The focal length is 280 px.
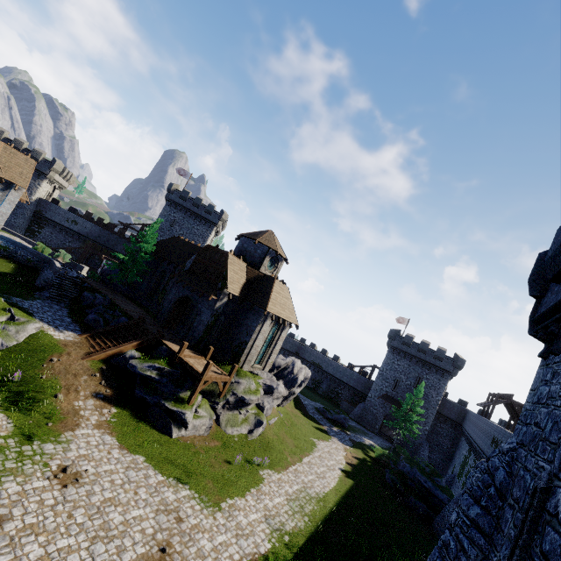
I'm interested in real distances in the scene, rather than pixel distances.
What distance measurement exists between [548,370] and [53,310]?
30.6 m

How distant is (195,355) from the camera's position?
2283 cm

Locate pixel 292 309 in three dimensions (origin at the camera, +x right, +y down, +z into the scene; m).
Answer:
(1.27, 3.15, 30.09)

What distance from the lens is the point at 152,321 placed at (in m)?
26.8

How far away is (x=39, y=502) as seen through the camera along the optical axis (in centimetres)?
1038

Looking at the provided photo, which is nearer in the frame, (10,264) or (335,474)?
(335,474)

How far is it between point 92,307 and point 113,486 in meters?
18.1

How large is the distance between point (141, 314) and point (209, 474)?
16667 millimetres

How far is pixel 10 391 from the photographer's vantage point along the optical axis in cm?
1479

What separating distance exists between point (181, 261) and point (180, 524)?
25233 millimetres

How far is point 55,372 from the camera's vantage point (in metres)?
16.9

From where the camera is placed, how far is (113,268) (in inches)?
1209

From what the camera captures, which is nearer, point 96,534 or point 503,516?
point 503,516

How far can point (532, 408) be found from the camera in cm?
820

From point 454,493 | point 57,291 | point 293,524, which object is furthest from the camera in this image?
point 454,493

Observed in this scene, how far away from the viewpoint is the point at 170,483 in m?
14.3

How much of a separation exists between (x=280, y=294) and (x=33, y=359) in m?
19.1

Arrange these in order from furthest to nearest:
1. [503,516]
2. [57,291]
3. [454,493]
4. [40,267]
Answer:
[454,493], [40,267], [57,291], [503,516]

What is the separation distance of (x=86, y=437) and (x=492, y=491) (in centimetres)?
1743

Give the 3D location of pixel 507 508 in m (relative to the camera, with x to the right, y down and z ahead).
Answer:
(5.70, 5.72, 7.03)

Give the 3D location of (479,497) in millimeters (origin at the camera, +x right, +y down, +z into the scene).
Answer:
(5749, 6254, 8086)

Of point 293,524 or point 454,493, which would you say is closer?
point 293,524

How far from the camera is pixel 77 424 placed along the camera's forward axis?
593 inches
